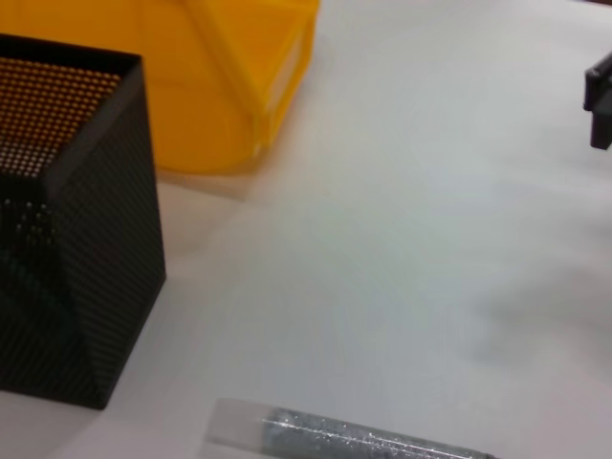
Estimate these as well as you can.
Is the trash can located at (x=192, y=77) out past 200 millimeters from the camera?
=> Yep.
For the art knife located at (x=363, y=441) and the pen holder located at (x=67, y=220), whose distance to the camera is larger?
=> art knife
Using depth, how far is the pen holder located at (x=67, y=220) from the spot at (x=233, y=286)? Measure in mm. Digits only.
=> 115
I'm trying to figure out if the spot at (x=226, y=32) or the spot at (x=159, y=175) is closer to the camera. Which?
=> spot at (x=226, y=32)
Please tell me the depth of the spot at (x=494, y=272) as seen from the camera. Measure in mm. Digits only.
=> 290
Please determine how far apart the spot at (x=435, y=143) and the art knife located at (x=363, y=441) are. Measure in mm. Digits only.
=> 222
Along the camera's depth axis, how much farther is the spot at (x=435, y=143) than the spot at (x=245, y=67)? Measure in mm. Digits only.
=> 103
